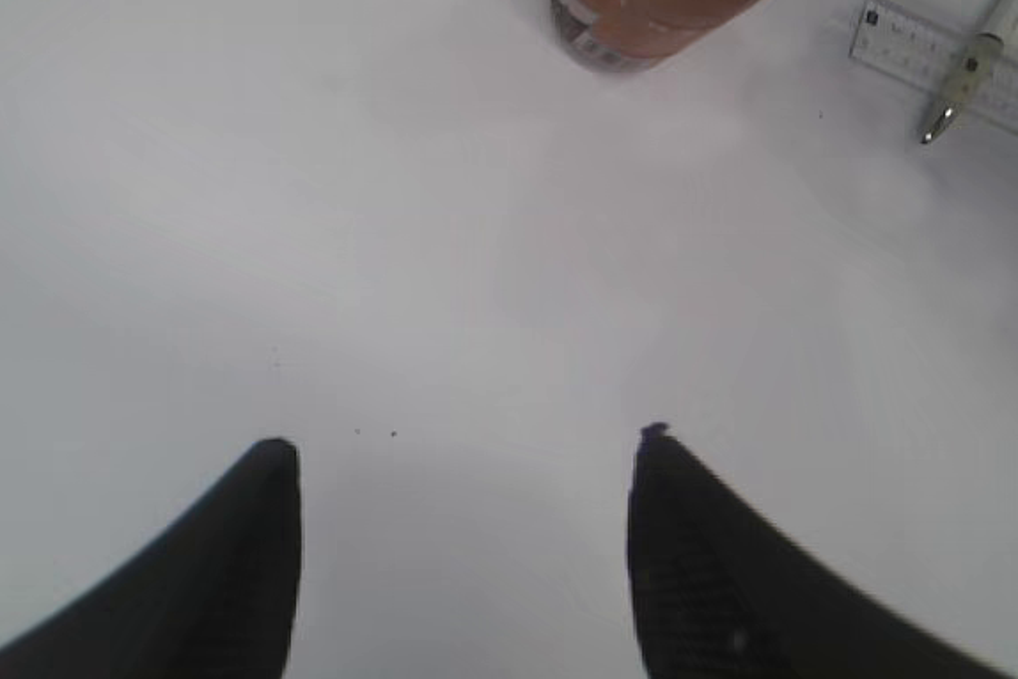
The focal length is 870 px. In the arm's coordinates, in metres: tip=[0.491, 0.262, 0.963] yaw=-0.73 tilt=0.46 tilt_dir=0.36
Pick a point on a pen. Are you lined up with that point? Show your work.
Pen: at (985, 50)
Spot straight below the gripper: (338, 379)
Error right in the picture ≈ 0.264 m
Error up in the picture ≈ 0.133 m
Picture right, in the arm's axes = (cos(yaw), sin(yaw)) = (cos(-0.73), sin(-0.73)) = (0.745, -0.667)
Picture up, in the arm's axes = (-sin(yaw), cos(yaw)) = (0.667, 0.745)
Move = error right × picture right + error up × picture up = 0.264 × (0.745, -0.667) + 0.133 × (0.667, 0.745) = (0.285, -0.077) m
New position = tip + move = (0.491, 0.262) + (0.285, -0.077) = (0.776, 0.185) m
Distance to move = √(0.285² + (-0.077)²) = 0.295 m
Lined up (within 0.02 m)? 0.295 ≥ 0.02, so no
